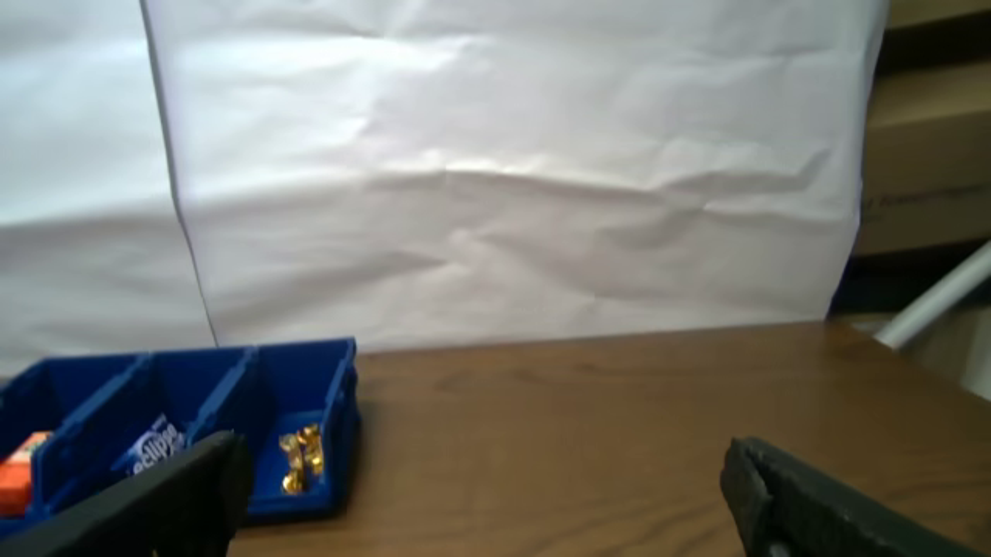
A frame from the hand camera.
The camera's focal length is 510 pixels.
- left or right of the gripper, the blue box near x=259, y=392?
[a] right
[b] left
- b
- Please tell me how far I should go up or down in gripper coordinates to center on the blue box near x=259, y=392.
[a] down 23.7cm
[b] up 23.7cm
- a
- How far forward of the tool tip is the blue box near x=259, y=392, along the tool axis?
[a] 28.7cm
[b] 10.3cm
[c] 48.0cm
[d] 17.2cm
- a
